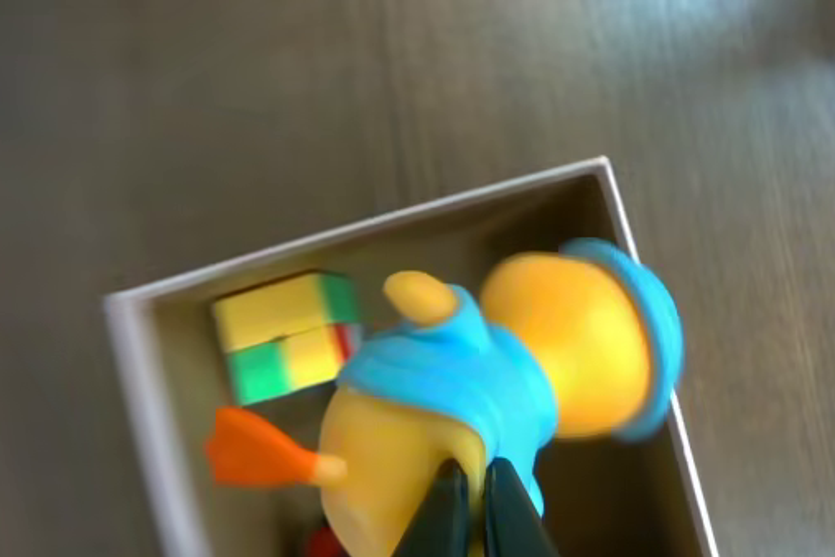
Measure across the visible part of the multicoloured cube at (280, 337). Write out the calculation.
Actual size ≈ 6.2 cm
Opposite edges: (226, 353), (358, 316)
Size in pixels = sqrt((358 - 226)^2 + (353 - 316)^2) = 137 px
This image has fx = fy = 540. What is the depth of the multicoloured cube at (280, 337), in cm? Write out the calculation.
Depth = focal length * actual size / size in pixels = 540 * 6.2 / 137 = 24.4 cm
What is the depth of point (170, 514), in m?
0.200
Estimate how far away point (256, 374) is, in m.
0.243
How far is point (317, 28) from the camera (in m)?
0.294
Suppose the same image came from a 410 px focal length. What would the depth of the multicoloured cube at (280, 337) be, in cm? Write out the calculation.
Depth = focal length * actual size / size in pixels = 410 * 6.2 / 137 = 18.6 cm
